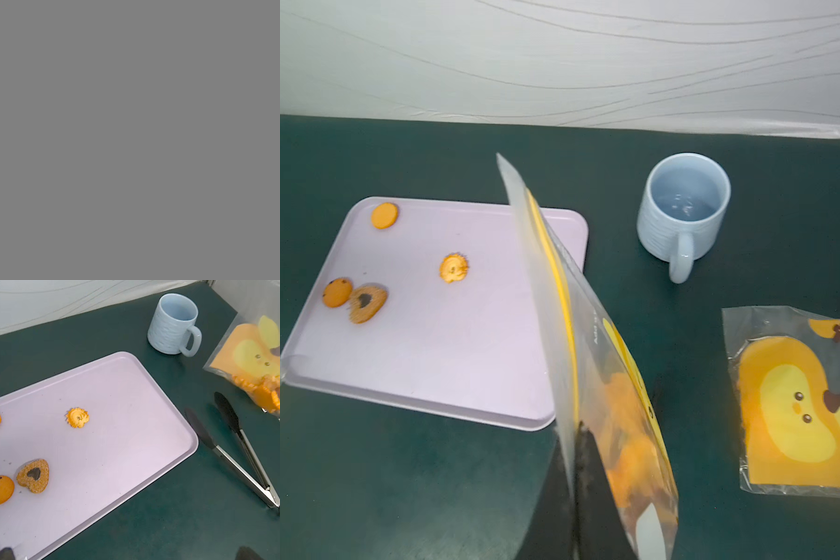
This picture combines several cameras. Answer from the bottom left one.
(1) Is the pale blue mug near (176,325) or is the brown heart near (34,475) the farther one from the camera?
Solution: Probably the pale blue mug.
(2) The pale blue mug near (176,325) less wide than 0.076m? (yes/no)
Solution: No
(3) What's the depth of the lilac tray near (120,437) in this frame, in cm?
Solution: About 42.2cm.
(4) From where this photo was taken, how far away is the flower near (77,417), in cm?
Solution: It's roughly 42.2cm from the lens.
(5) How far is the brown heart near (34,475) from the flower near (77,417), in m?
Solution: Estimated: 0.124m.
